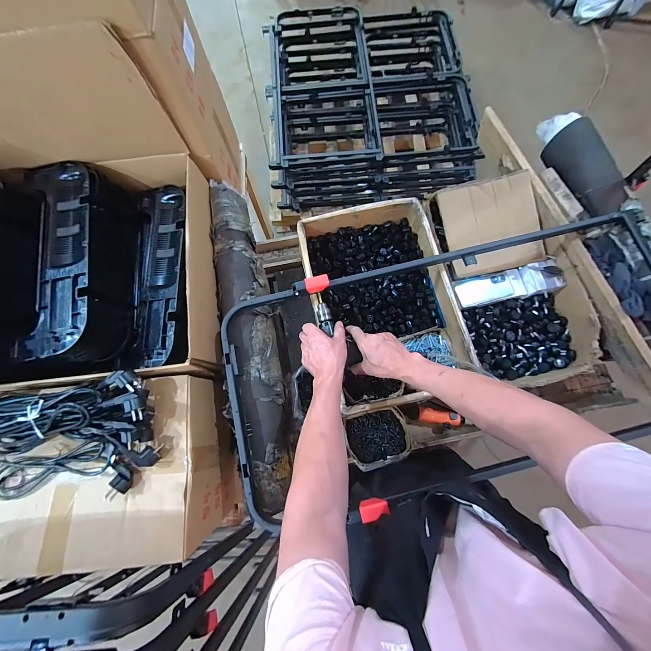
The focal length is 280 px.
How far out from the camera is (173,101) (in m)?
0.610

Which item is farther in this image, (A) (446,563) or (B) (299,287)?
(B) (299,287)

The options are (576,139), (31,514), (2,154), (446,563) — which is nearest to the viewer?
(446,563)

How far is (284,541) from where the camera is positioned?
1.226 feet

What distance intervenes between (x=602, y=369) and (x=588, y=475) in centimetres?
81.9

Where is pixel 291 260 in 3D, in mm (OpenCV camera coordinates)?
(-121, -234, 1007)

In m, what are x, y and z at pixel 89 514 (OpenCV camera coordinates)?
(-0.452, 0.363, 0.537)

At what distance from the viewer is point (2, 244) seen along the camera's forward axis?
614mm

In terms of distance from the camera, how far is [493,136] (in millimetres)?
884

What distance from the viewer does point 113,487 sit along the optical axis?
0.517m

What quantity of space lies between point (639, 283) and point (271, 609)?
1018 millimetres

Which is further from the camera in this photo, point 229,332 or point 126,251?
point 126,251

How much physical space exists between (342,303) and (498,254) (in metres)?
0.456

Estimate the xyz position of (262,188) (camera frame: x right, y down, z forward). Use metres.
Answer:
(-0.440, -0.951, 1.948)

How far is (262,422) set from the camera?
63.1 centimetres

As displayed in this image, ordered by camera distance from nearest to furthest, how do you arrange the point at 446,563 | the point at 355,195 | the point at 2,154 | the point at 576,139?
1. the point at 446,563
2. the point at 2,154
3. the point at 576,139
4. the point at 355,195

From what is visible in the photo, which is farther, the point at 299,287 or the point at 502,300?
the point at 502,300

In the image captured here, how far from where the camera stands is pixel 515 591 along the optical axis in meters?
0.245

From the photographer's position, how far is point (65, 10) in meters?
0.459

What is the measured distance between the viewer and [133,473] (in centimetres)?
55.8

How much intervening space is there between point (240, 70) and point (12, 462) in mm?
2672

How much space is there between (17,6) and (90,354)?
2.018 ft

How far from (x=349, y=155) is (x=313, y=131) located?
0.431m
